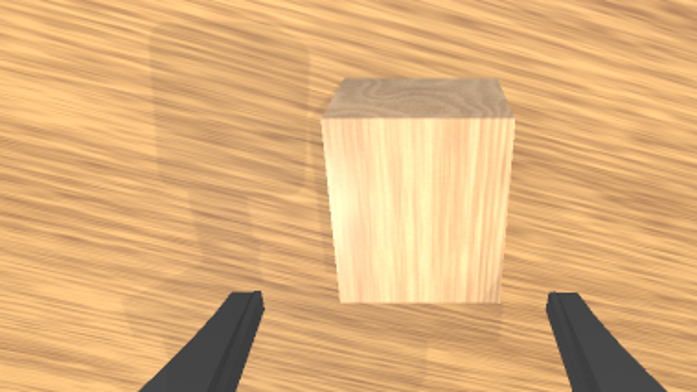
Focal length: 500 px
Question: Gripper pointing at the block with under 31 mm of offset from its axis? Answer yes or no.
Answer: Yes.

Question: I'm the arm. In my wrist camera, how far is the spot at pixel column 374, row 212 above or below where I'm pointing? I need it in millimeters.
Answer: up: 8

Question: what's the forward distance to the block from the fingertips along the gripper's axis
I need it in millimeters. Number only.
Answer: 26

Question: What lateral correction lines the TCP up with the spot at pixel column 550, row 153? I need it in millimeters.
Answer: right: 49

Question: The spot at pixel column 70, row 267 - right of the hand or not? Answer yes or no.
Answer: No.

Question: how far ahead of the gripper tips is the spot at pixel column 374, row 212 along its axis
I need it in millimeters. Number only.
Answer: 26

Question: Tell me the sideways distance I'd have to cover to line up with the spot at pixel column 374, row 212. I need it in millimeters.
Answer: left: 9

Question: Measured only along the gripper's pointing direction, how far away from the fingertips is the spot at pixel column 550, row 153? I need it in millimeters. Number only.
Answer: 62

